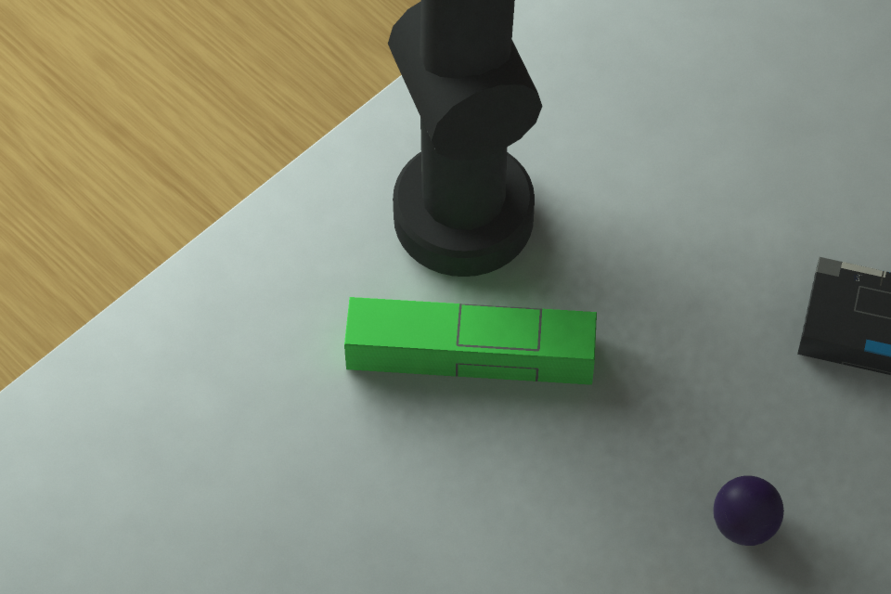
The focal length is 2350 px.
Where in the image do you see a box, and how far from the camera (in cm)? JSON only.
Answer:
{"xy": [471, 341], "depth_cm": 174.3}

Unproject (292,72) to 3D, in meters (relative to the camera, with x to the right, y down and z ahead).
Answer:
(-0.174, -0.255, 2.678)

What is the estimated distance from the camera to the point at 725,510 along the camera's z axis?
1.67m

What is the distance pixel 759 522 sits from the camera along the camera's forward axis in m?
1.66

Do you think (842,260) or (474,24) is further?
(842,260)

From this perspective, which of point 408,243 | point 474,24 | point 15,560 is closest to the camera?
point 474,24

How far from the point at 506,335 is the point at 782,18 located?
1.319ft

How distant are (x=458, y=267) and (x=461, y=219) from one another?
0.131ft

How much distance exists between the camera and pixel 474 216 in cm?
178.4

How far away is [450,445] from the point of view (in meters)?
1.74

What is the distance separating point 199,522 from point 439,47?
0.39 meters

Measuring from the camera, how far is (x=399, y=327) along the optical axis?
174.9cm

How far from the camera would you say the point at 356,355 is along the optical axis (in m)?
1.75

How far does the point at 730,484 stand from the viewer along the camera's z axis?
167.7 centimetres

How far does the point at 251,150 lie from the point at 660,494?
3.359ft

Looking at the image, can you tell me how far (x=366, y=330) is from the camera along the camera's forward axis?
5.734ft

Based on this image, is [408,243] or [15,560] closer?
[15,560]

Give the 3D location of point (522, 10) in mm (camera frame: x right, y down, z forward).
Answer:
(64, -237, 1950)
